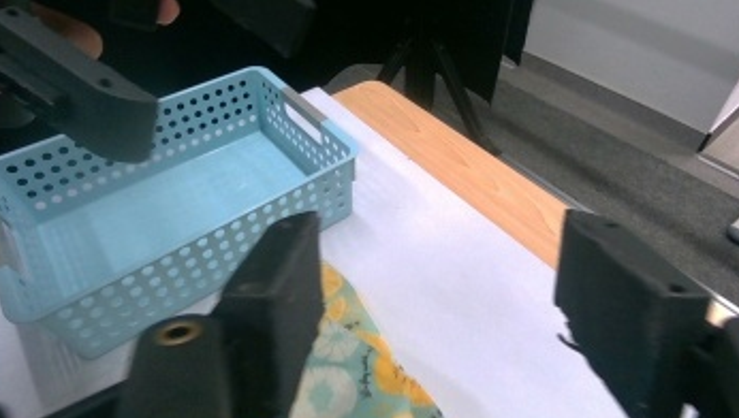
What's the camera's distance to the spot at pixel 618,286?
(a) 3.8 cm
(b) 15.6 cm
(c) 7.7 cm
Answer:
c
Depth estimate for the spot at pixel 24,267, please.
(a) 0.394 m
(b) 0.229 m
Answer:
a
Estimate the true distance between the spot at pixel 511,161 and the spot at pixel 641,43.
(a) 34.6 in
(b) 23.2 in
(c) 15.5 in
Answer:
b
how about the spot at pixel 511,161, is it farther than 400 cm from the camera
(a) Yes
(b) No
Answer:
b
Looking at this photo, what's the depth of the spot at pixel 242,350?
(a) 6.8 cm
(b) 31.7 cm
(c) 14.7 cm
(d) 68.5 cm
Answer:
a
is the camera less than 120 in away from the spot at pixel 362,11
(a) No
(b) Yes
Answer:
b
